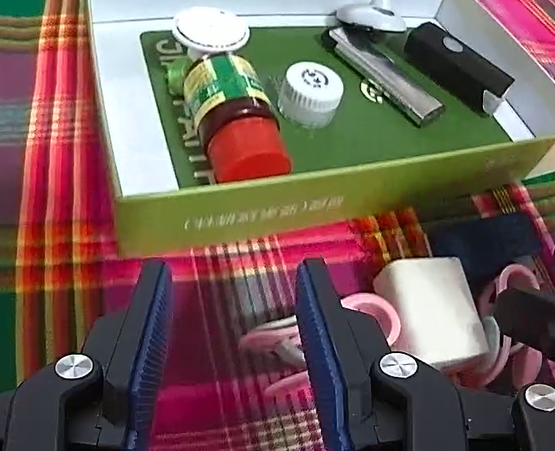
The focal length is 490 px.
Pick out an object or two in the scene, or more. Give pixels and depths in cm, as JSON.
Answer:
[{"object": "pink clips", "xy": [269, 333], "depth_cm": 15.5}, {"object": "white cylinder", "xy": [431, 311], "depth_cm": 15.7}]

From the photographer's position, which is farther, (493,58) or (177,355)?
(493,58)

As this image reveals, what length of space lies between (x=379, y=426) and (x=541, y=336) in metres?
0.09

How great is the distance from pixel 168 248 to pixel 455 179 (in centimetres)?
12.1

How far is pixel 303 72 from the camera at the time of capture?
0.21 meters

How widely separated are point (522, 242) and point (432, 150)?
0.07 metres

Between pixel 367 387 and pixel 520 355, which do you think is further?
pixel 520 355

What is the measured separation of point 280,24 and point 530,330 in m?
0.21

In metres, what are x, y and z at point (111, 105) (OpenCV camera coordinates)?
(-0.072, -0.051, 0.197)

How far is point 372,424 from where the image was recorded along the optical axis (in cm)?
7.6

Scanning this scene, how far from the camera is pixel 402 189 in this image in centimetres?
18.6

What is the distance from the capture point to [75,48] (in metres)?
0.21

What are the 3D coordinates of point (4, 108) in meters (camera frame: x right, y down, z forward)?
(-0.120, -0.048, 0.185)

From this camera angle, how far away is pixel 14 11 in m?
0.22

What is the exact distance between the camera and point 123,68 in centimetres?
21.3

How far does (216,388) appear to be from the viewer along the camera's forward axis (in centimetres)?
14.6

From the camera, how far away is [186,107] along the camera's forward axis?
0.678 ft

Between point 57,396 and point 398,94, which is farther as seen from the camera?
point 398,94
